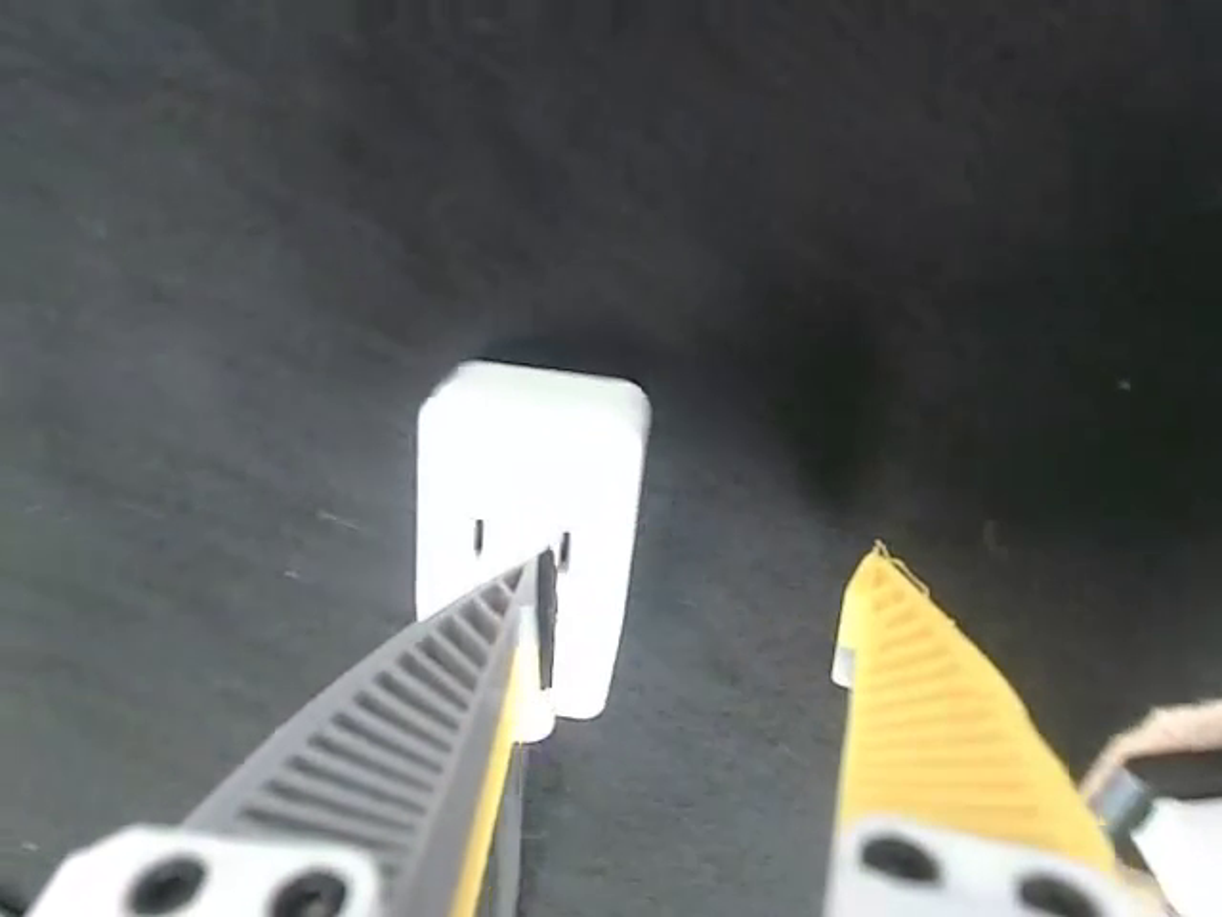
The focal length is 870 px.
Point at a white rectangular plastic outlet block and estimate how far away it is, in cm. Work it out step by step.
Position in the image: (531, 453)
Opposite edges: (417, 526), (633, 553)
Size in the image = √((633 − 417)² + (553 − 526)²) = 218 px
Actual size ≈ 3.2 cm
Depth = focal length × actual size ÷ size in the image = 870 × 3.2 ÷ 218 = 12.8 cm
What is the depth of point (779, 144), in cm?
12.0
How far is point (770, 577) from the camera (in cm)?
14.5
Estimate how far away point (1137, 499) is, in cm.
13.3
